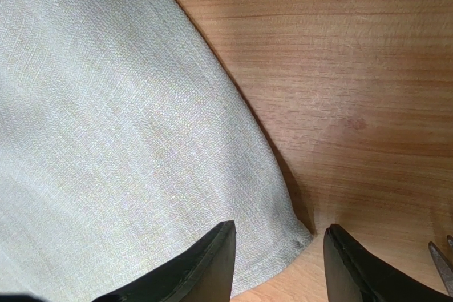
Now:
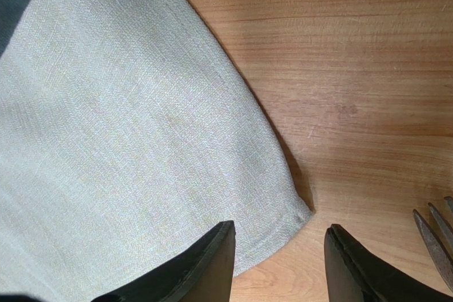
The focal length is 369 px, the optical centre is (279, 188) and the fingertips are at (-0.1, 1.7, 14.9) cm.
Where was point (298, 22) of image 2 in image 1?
[297, 20]
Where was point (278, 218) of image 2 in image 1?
[275, 241]
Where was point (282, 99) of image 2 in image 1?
[279, 109]
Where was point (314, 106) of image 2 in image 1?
[316, 118]
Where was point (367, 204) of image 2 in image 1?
[375, 230]
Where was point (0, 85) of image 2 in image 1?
out of view
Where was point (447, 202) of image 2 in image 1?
out of view
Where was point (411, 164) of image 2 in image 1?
[427, 188]
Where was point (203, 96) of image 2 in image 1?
[190, 103]
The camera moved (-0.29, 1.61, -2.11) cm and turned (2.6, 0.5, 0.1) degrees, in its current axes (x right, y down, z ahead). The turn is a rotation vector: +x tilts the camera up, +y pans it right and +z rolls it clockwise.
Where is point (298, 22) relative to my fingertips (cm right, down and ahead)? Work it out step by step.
Same point in image 1: (297, 20)
Lens distortion: small
Without the rotation = (297, 20) rotated by (-2.6, -0.5, -0.1) degrees = (293, 40)
Disparity in y = 40 - 22 = 18 px
Pixels from centre = 40 - 188 = -148 px
Depth = (focal length · move down - pixels from centre · move ahead) / disparity = (369 · 1.61 - (-148) · (-2.11)) / 18 = (594.09 - 312.28) / 18 = 281.81 / 18 = 15.7 cm
Right of the camera = (x - centre x) · depth / focal length = (298 - 279) · 15.7 / 369 = 0.8 cm
Down from the camera = (y - centre y) · depth / focal length = (22 - 188) · 15.7 / 369 = -7.1 cm
Offset = (right, down, depth) - fingertips = (0.8, -7.1, 15.7) - (-0.1, 1.7, 14.9) = (0.9, -8.8, 0.8) cm
Is that point where the fingertips would close? no
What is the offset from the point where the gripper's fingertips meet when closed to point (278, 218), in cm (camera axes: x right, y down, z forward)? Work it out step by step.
Same point in image 1: (275, 241)
Lens distortion: small
Without the rotation = (275, 241) rotated by (-2.6, -0.5, -0.1) degrees = (272, 258)
Disparity in y = 258 - 218 = 40 px
Pixels from centre = 258 - 188 = 70 px
Depth = (focal length · move down - pixels from centre · move ahead) / disparity = (369 · 1.61 - 70 · (-2.11)) / 40 = (594.09 - (-147.7)) / 40 = 741.79 / 40 = 18.5 cm
Right of the camera = (x - centre x) · depth / focal length = (278 - 279) · 18.5 / 369 = -0.1 cm
Down from the camera = (y - centre y) · depth / focal length = (218 - 188) · 18.5 / 369 = 1.5 cm
Offset = (right, down, depth) - fingertips = (-0.1, 1.5, 18.5) - (-0.1, 1.7, 14.9) = (0.0, -0.2, 3.6) cm
Is that point where the fingertips would close? no
